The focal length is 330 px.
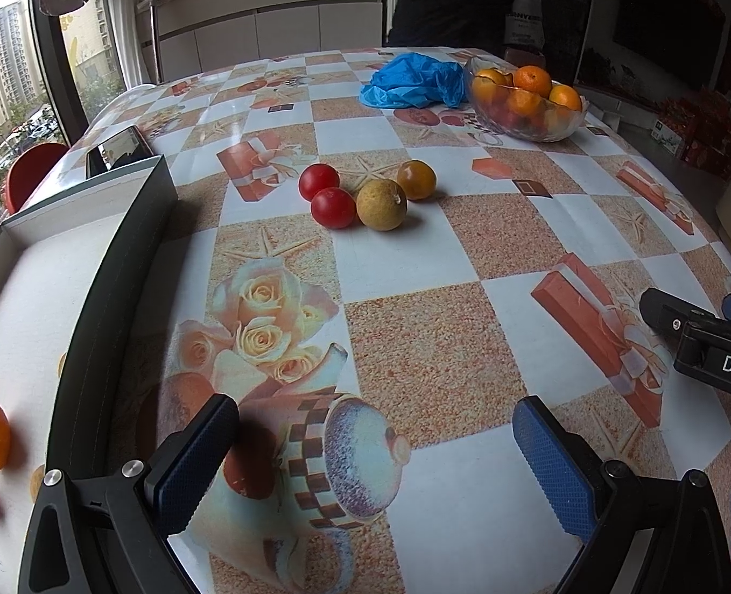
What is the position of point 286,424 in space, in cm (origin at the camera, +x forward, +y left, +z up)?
(11.1, 2.9, -4.6)

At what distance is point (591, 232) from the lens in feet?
0.578

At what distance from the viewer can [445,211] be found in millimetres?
181

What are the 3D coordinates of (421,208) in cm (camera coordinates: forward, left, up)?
(18.3, -3.1, 5.1)

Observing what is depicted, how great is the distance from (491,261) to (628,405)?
0.324 feet

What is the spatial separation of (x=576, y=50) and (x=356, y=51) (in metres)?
2.069

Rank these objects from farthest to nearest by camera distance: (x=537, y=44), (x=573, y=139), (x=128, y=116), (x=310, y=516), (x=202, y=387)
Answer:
(x=537, y=44)
(x=128, y=116)
(x=573, y=139)
(x=202, y=387)
(x=310, y=516)

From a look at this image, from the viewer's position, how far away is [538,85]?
0.238m

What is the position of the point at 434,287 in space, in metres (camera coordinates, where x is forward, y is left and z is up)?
(0.148, -0.031, 0.004)

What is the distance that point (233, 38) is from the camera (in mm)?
1079

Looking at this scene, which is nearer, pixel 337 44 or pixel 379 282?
pixel 379 282

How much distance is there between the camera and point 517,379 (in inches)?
4.68

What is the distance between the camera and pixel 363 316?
13.9 cm

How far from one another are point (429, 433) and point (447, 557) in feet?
0.150

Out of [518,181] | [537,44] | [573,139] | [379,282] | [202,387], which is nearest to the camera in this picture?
[202,387]

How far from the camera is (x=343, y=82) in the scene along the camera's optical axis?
0.346 metres

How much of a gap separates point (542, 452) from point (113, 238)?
18.9cm

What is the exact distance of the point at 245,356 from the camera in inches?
5.02

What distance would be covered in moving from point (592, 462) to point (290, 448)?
0.313 feet

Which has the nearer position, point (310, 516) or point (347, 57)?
point (310, 516)

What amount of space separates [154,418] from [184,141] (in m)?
0.269

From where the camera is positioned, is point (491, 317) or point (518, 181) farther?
point (518, 181)

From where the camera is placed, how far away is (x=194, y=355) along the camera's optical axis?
127 millimetres
